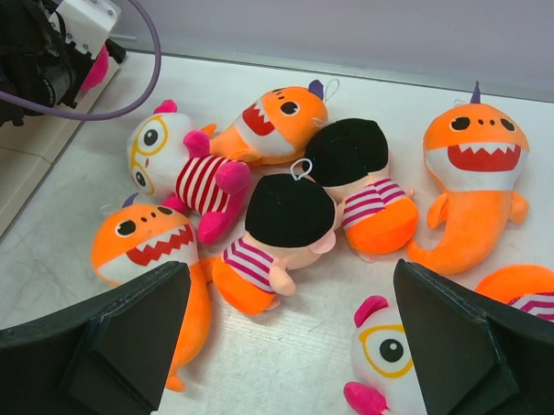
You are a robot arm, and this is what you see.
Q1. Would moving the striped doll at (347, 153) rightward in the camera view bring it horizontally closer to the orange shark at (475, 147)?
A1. yes

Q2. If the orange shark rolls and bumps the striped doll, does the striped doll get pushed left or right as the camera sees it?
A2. left

